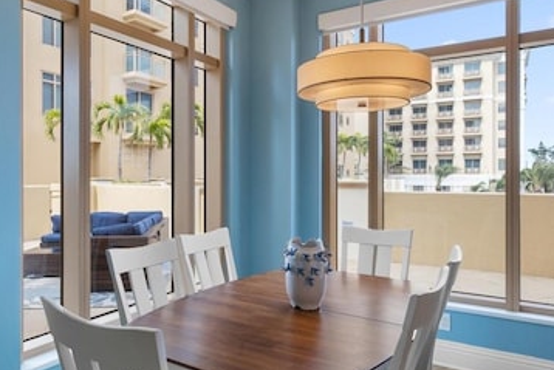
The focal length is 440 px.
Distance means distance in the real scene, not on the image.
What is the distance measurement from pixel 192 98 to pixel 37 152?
116cm

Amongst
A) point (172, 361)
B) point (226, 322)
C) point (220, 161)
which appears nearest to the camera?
point (172, 361)

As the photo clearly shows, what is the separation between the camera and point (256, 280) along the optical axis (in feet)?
7.55

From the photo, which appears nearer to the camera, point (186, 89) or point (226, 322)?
point (226, 322)

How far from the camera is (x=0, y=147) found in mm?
1836

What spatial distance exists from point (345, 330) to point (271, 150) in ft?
6.87

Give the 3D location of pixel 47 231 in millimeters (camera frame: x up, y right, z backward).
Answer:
(-257, -1287, -2361)

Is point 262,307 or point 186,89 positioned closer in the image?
point 262,307

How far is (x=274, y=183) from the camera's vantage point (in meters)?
3.52

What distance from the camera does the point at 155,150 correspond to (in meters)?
3.16

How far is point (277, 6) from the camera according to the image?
3497 millimetres

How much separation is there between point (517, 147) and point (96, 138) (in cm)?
273

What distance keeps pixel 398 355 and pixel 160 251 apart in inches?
46.7

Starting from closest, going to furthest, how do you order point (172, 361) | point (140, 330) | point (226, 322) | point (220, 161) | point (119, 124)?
point (140, 330) < point (172, 361) < point (226, 322) < point (119, 124) < point (220, 161)

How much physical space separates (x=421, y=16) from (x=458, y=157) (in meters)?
1.05

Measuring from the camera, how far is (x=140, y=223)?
3030 millimetres

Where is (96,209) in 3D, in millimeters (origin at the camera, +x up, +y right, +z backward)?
(-161, -1198, -2818)

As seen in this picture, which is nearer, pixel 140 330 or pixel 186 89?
pixel 140 330

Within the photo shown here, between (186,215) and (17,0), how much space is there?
1707 mm

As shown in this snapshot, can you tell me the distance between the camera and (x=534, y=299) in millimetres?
3068

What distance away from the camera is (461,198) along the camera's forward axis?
10.8 ft

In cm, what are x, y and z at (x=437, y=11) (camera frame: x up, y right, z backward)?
(123, 112, -316)

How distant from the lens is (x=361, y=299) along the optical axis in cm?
199
